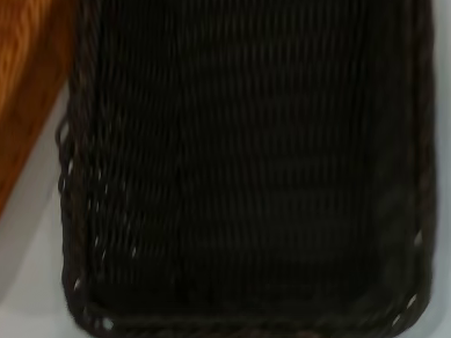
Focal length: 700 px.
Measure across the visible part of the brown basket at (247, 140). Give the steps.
Physical size ~ 20.8 cm
Edges: (63, 167), (434, 167)
Apparent size = 434 - 63 = 371 px
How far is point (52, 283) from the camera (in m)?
0.503
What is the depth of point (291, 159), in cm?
46.4
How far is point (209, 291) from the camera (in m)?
0.465
